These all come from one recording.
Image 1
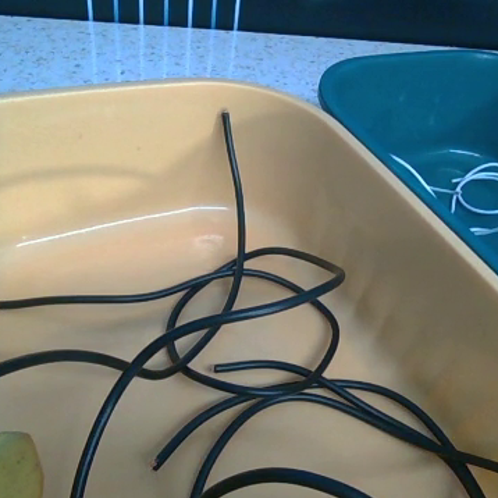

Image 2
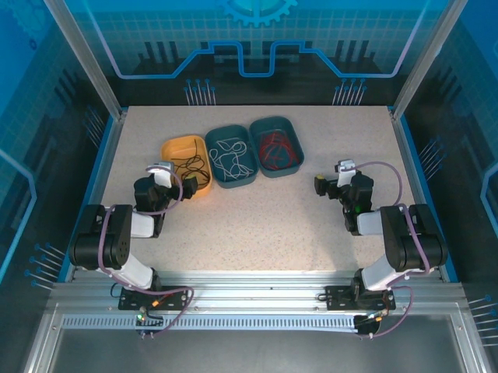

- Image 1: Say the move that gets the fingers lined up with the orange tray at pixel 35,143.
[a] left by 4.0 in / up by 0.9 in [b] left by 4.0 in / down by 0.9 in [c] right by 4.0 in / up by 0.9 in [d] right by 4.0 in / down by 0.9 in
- [a]
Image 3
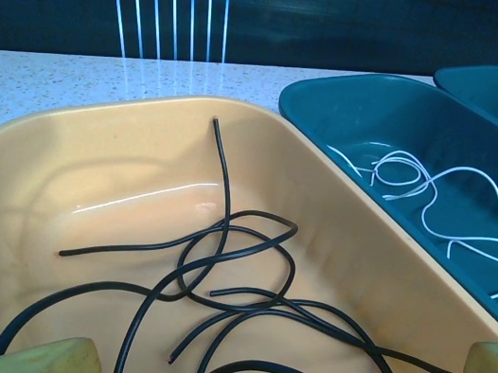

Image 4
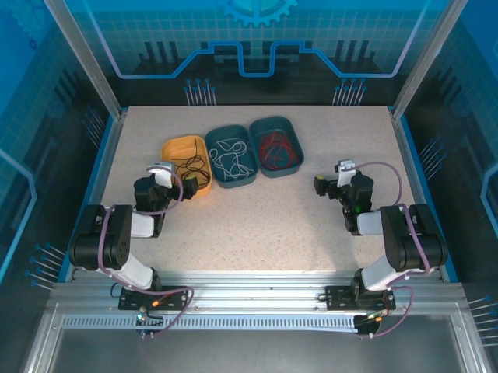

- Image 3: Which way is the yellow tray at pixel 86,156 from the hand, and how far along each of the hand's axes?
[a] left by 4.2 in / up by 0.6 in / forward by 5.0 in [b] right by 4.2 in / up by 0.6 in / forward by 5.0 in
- [a]
